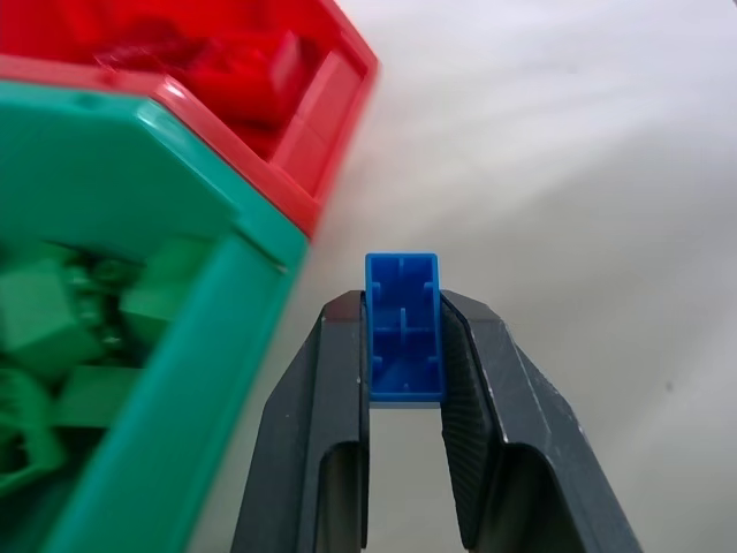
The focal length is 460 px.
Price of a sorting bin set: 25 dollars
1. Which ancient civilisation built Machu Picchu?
Machu Picchu was built by the Inca.
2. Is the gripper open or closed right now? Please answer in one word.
Closed
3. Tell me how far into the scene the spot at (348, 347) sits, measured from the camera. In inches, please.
2.9
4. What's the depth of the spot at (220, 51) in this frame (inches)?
8.2
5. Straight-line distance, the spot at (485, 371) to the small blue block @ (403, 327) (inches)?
1.0
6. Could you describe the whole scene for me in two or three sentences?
Two dark gripper fingers hold a small blue plastic piece above a whitish surface. To the left are a green bin and a red bin, each holding plastic pieces of its own colour. The bins look slightly out of focus.
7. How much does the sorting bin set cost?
The sorting bin set costs 25 dollars.
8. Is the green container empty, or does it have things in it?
The green container has several green plastic pieces in it.
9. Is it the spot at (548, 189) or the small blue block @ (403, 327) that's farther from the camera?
spot at (548, 189)
